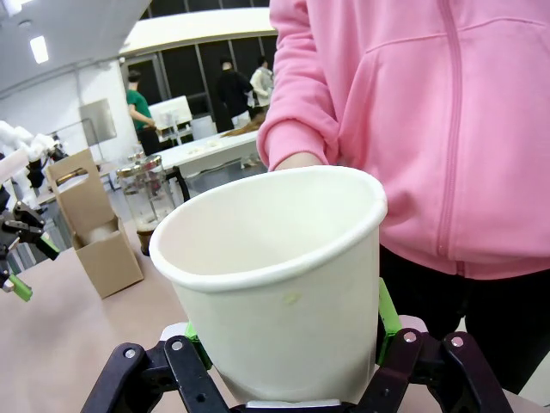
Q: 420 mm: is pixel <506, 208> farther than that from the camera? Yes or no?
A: no
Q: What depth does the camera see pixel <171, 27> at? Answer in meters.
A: Estimated at 5.443 m.
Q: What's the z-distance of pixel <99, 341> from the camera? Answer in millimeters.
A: The depth is 347 mm.
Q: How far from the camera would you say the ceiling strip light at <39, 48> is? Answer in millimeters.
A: About 2873 mm from the camera.
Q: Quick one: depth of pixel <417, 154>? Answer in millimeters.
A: Roughly 264 mm.
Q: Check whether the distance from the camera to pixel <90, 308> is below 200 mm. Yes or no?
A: no
